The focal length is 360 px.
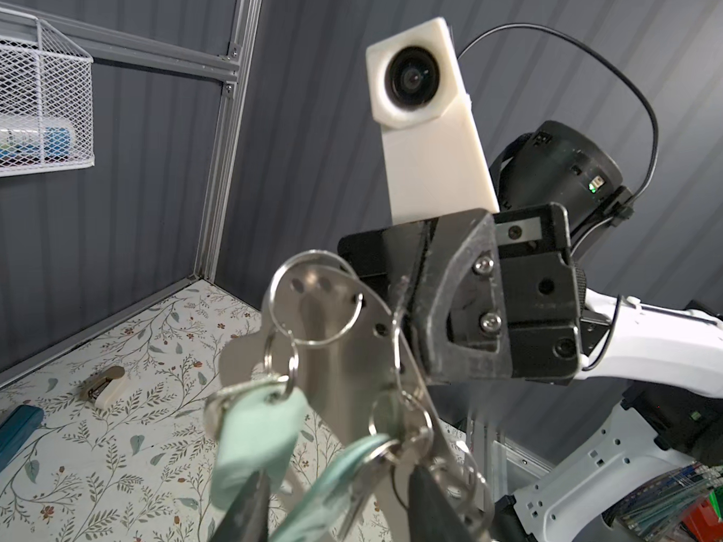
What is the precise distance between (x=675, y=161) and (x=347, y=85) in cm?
53.5

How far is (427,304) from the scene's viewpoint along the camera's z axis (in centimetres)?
9.9

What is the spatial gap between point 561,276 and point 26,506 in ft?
1.98

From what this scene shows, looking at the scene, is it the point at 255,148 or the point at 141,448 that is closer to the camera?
the point at 141,448

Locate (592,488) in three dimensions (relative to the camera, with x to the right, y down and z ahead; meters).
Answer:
(0.258, 0.230, 0.418)

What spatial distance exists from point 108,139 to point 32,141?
0.740ft

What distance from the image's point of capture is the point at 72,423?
0.49m

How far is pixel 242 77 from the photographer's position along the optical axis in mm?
724

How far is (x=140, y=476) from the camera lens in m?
0.47

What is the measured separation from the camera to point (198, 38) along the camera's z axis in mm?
623

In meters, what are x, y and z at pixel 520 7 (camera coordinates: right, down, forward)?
(0.237, -0.369, 0.571)

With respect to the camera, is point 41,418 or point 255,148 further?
point 255,148

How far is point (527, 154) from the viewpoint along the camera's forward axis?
235 millimetres

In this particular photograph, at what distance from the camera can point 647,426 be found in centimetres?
38.4

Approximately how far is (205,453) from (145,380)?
16.9 centimetres

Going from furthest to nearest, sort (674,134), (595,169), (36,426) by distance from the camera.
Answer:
(674,134)
(36,426)
(595,169)

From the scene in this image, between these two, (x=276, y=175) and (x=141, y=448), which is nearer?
(x=141, y=448)

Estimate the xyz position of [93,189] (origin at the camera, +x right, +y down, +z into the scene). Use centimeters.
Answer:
(-43.0, -12.2, 55.3)

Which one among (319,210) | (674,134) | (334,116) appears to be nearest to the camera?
(674,134)

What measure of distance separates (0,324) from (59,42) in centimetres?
38.9

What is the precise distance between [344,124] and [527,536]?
2.210 ft

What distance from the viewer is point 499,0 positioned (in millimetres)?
577

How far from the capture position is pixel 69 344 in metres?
0.59
